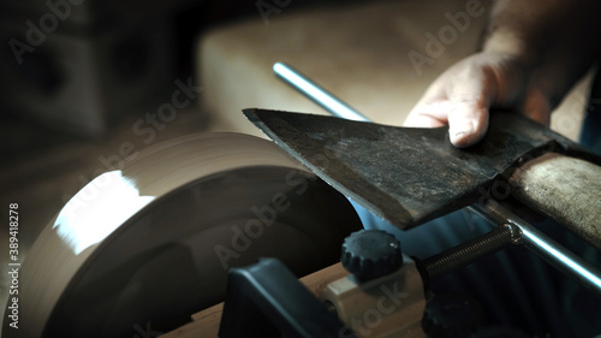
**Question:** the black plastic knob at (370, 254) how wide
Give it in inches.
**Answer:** Around 1.2 inches, I'd say.

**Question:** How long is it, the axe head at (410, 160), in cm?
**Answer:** around 19.3 centimetres

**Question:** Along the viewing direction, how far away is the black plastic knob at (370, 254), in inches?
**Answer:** Looks like 19.2 inches.

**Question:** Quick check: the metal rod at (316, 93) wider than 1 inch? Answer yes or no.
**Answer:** No.

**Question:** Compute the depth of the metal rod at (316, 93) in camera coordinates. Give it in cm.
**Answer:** Somewhere near 69.2 centimetres.

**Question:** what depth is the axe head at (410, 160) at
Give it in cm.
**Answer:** 56.1 centimetres, roughly.

